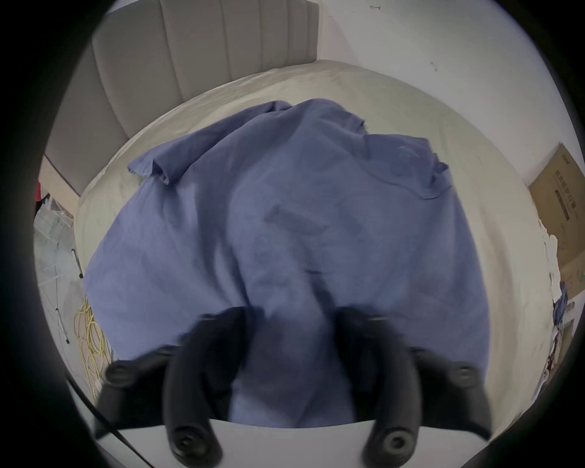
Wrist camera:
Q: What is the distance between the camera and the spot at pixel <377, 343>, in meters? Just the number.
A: 0.072
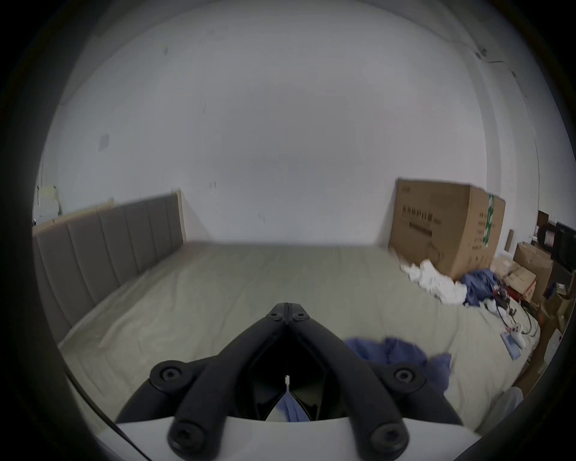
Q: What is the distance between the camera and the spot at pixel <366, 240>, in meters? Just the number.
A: 1.129
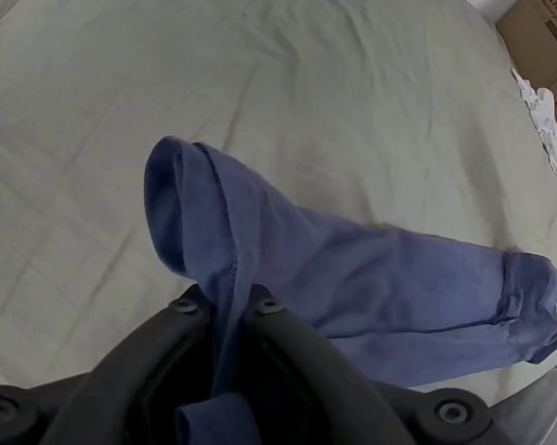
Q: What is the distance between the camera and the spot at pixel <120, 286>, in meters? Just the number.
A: 0.199
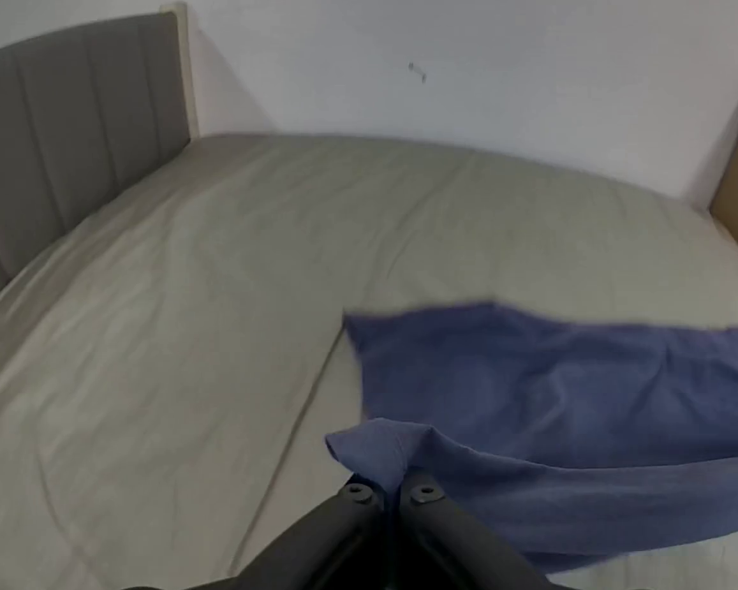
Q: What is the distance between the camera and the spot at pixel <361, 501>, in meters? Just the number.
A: 0.083
